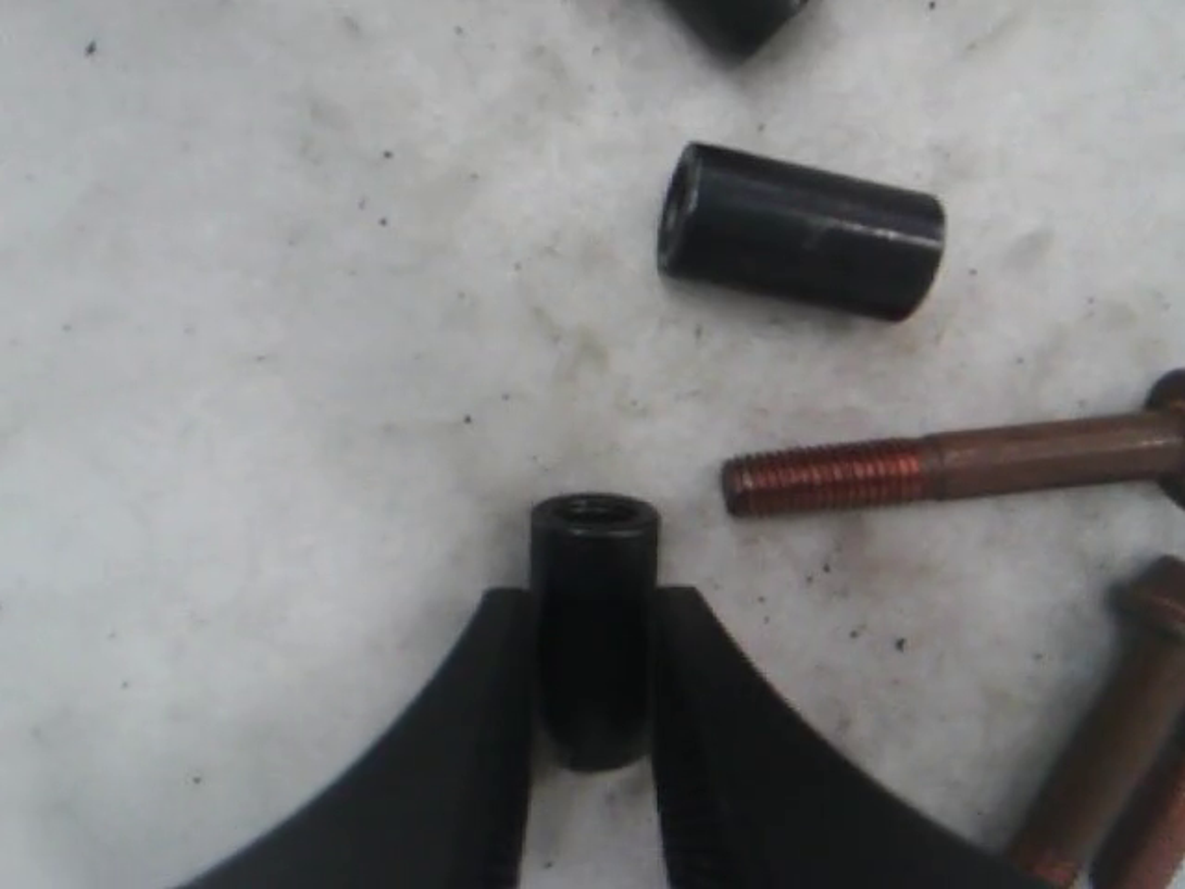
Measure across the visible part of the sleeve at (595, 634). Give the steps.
Physical size ≈ 3.6 cm
Edge pixels: (595, 493), (595, 771)
Apparent size = 771 - 493 = 278 px
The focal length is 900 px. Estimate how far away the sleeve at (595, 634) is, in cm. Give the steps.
Distance = focal length × physical size / apparent size = 900 × 3.6 / 278 = 11.7 cm
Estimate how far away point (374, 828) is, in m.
0.07
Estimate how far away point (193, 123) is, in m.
0.12
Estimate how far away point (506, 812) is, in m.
0.09
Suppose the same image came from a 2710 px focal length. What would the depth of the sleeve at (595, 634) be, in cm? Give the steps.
Distance = focal length × physical size / apparent size = 2710 × 3.6 / 278 = 35.1 cm
